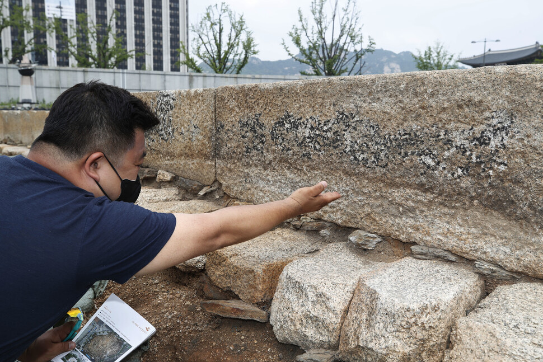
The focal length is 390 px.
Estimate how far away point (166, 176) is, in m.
3.17
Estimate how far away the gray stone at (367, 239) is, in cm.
184.9
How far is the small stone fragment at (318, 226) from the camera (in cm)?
211.7
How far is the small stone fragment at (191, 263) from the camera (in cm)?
213.1
